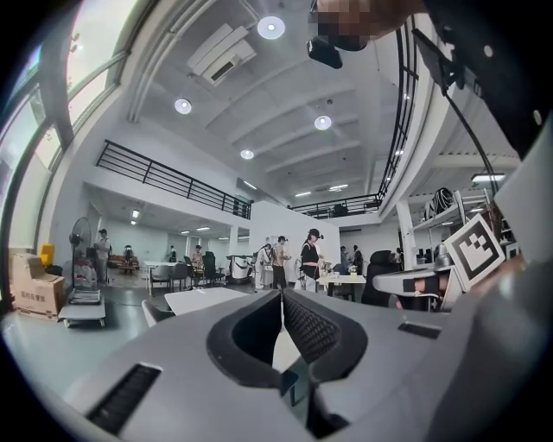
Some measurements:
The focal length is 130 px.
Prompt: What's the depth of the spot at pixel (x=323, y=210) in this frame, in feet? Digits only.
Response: 19.5

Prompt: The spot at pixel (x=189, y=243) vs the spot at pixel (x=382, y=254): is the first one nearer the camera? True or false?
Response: False.

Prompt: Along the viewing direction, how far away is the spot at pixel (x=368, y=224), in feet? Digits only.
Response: 15.2

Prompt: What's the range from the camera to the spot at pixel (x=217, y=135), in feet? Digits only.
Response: 15.1

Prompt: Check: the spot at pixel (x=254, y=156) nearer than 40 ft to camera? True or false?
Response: True.

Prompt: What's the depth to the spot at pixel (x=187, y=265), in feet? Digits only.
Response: 9.8

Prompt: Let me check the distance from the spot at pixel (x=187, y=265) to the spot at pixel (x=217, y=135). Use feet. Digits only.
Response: 16.7

